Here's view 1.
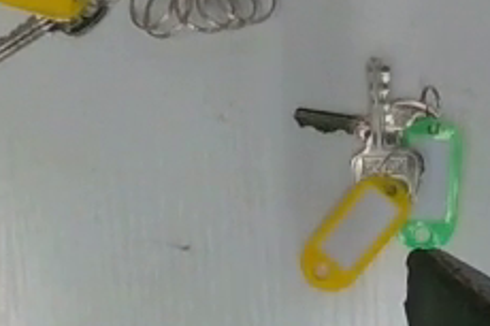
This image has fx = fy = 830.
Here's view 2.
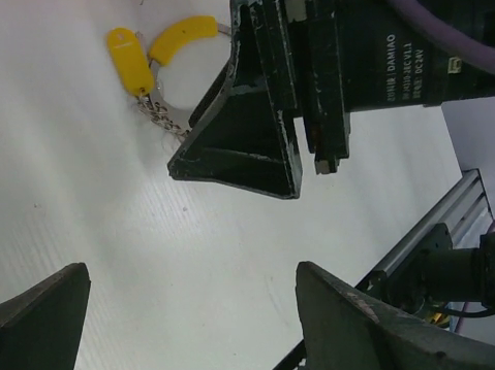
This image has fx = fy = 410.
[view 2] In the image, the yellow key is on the left.
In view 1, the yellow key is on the right.
